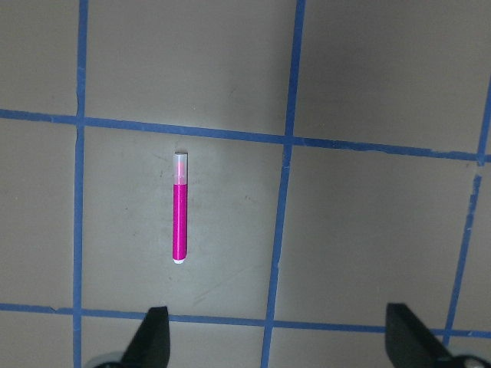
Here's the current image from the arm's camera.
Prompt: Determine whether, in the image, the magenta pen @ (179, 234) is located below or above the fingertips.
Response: above

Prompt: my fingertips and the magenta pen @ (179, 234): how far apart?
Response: roughly 0.264m

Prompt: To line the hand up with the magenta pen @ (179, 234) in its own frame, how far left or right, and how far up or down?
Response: 0.090m left, 0.025m down

